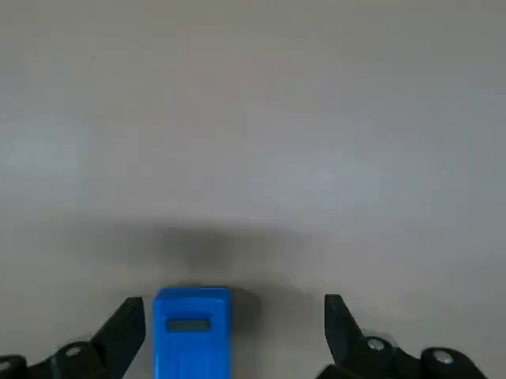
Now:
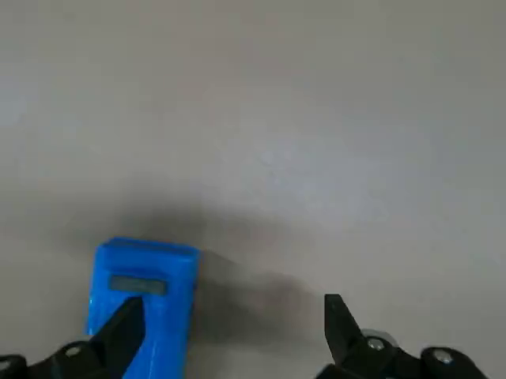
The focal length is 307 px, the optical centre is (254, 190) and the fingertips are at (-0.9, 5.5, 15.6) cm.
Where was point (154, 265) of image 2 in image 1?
[197, 307]
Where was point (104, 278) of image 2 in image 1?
[162, 323]
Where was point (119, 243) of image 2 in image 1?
[169, 293]
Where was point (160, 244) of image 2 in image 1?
[198, 288]
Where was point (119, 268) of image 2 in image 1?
[172, 313]
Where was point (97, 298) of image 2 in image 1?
[159, 342]
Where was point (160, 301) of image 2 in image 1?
[206, 334]
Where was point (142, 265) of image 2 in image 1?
[188, 309]
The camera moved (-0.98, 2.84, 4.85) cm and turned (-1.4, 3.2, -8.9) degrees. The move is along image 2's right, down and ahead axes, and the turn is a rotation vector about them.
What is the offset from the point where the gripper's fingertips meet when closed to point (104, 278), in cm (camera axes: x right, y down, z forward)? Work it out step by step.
In image 1: (162, 323)
Lens distortion: small
With the camera's turn undone = (162, 323) rotated by (1.4, -3.2, 8.9) degrees = (125, 300)
Disparity in y = 300 − 278 = 22 px
Pixels from centre = 300 − 190 = 110 px
Depth = (focal length × move down − pixels from centre × move ahead) ÷ disparity = (307 × 2.84 − 110 × 4.85) ÷ 22 = (871.88 − 533.5) ÷ 22 = 338.38 ÷ 22 = 15.4 cm
Right of the camera = (x − centre x) × depth ÷ focal length = (104 − 254) × 15.4 ÷ 307 = -7.5 cm
Down from the camera = (y − centre y) × depth ÷ focal length = (278 − 190) × 15.4 ÷ 307 = 4.4 cm
Offset = (right, down, depth) − fingertips = (-7.5, 4.4, 15.4) − (-0.9, 5.5, 15.6) = (-6.6, -1.1, -0.2) cm
Between the fingers? no
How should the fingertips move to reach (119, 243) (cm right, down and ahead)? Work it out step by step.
In image 1: (169, 293)
Lens distortion: small
With the camera's turn undone = (169, 293) rotated by (1.4, -3.2, 8.9) degrees = (136, 271)
Disparity in y = 271 − 243 = 28 px
Pixels from centre = 271 − 190 = 81 px
Depth = (focal length × move down − pixels from centre × move ahead) ÷ disparity = (307 × 2.84 − 81 × 4.85) ÷ 28 = (871.88 − 392.85) ÷ 28 = 479.03 ÷ 28 = 17.1 cm
Right of the camera = (x − centre x) × depth ÷ focal length = (119 − 254) × 17.1 ÷ 307 = -7.5 cm
Down from the camera = (y − centre y) × depth ÷ focal length = (243 − 190) × 17.1 ÷ 307 = 3.0 cm
Offset = (right, down, depth) − fingertips = (-7.5, 3.0, 17.1) − (-0.9, 5.5, 15.6) = (-6.6, -2.5, 1.5) cm
Between the fingers? no
